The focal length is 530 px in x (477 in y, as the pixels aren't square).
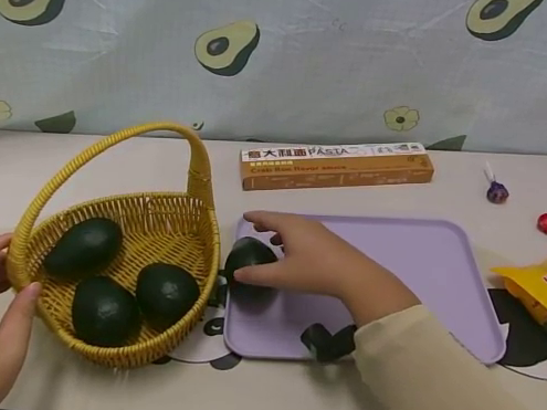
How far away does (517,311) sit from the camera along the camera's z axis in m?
0.664

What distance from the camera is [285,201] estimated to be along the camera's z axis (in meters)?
0.723

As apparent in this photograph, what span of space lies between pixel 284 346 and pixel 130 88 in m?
0.455

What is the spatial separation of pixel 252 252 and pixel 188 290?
0.283 feet

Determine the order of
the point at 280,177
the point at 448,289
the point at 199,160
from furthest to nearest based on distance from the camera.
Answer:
the point at 280,177 > the point at 448,289 > the point at 199,160

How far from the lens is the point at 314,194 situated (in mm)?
730

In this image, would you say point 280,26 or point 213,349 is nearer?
point 213,349

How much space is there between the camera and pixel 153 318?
1.829ft

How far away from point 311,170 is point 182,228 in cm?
20.1

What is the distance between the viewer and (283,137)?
838 mm

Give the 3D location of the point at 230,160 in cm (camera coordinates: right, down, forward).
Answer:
(-6.7, -7.8, 82.2)

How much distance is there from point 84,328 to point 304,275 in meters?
0.219

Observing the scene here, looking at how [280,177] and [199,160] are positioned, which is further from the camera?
[280,177]

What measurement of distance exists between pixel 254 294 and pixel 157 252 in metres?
0.133

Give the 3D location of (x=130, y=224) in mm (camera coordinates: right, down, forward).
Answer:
(-176, 26, 659)

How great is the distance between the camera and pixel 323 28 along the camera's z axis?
674 mm

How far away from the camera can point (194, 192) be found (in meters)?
0.616

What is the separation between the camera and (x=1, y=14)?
60.4cm

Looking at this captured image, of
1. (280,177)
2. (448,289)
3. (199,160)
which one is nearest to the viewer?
(199,160)

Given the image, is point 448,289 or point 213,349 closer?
point 213,349

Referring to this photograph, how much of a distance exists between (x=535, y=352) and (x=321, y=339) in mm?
328

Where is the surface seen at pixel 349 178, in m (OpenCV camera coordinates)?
(0.108, -0.043, 0.750)

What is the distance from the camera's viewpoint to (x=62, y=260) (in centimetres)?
59.0
